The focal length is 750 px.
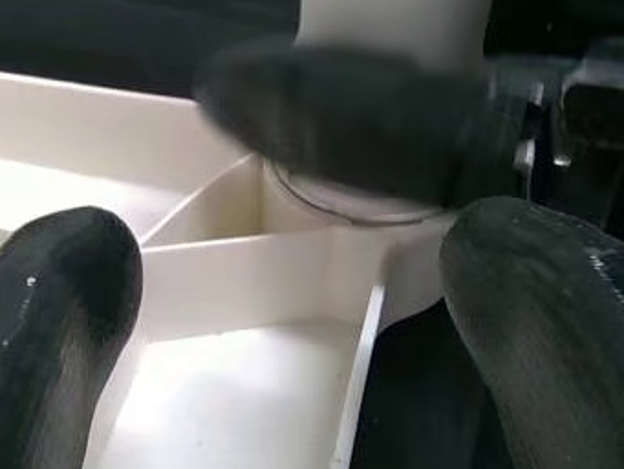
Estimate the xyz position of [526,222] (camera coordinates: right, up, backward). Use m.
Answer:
(0.025, 0.002, -0.088)

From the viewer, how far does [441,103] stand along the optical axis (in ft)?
0.40

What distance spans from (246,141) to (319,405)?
0.197 feet

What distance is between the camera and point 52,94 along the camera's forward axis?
0.23 m

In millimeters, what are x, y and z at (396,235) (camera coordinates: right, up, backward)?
(18, 0, -158)

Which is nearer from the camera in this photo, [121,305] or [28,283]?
[28,283]

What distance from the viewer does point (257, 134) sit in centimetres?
14.6

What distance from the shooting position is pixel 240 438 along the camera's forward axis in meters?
0.16

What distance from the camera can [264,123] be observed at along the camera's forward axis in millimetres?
142

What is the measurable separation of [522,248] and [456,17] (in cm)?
6.6

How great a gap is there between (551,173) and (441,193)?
0.72 inches

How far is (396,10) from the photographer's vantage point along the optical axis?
133mm

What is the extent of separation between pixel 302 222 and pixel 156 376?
0.05 meters

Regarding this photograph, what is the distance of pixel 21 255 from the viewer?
0.07 m

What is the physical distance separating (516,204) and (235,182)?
0.12 metres

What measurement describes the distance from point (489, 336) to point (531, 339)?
0.01 meters

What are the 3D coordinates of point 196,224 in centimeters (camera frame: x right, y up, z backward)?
(-3.2, 0.3, -19.9)

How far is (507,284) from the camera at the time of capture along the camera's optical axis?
0.08 metres

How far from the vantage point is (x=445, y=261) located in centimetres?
10.5
